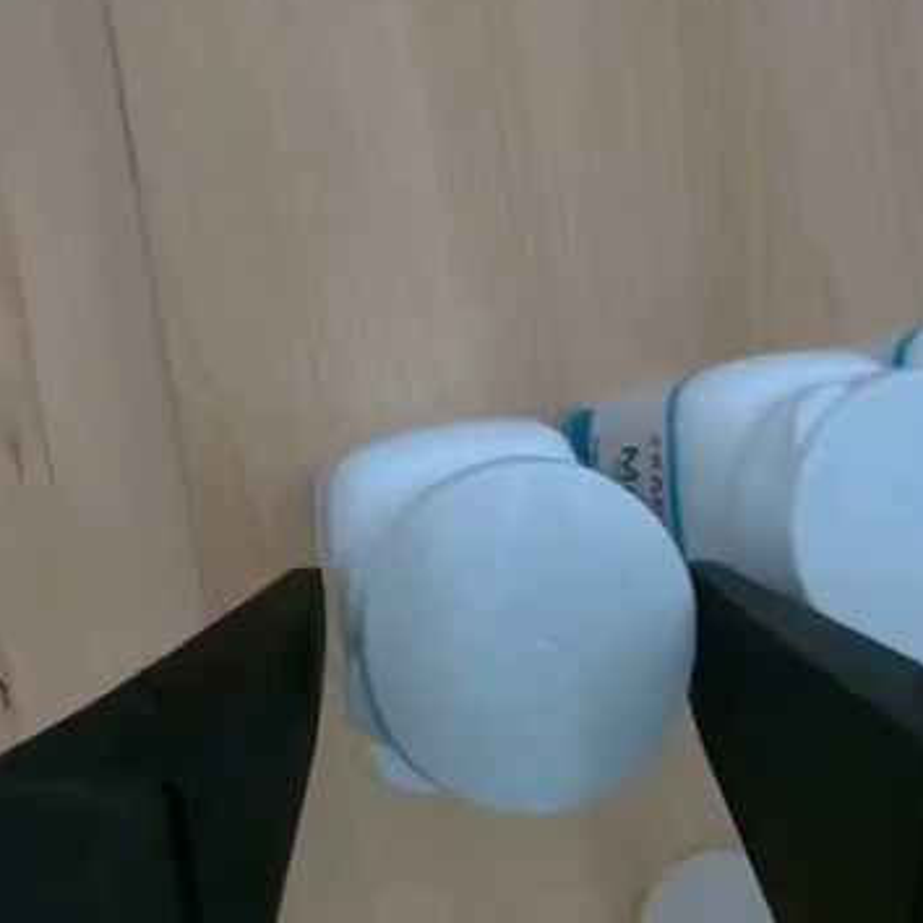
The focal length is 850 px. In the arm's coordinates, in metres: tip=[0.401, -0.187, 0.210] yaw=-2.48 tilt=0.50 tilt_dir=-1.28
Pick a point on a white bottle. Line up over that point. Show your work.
White bottle: at (507, 624)
Where the gripper would land: (501, 603)
Offset right in the picture ≈ -0.004 m
Offset up in the picture ≈ -0.001 m
Picture right, in the arm's axes = (cos(yaw), sin(yaw)) = (cos(-2.48), sin(-2.48)) = (-0.789, -0.614)
Picture up, in the arm's axes = (-sin(yaw), cos(yaw)) = (0.614, -0.789)
Move = offset right · picture right + offset up · picture up = -0.004 · (-0.789, -0.614) + (-0.001) · (0.614, -0.789) = (0.003, 0.003) m
Target = tip + move = (0.401, -0.187) + (0.003, 0.003) = (0.404, -0.184) m
Distance to move = √(0.003² + 0.003²) = 0.004 m
Lined up before the move (within 0.02 m)? 0.004 < 0.02, so yes
